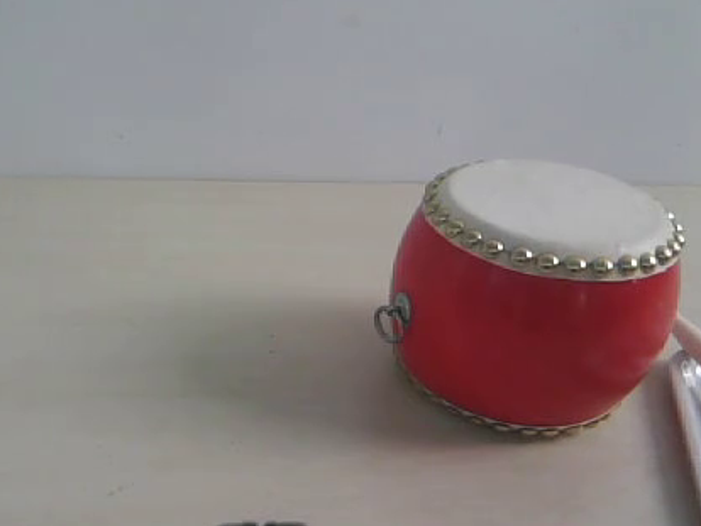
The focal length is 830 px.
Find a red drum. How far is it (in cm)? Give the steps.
Position in the image: (529, 315)
Edges: (400, 248), (665, 342)
Apparent size = √((665 − 400)² + (342 − 248)²) = 281 px
Actual size ≈ 13.3 cm
Distance from the camera = focal length × actual size / apparent size = 830 × 13.3 / 281 = 39.3 cm
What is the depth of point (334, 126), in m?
0.66
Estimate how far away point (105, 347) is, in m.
0.47
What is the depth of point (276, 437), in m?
0.41
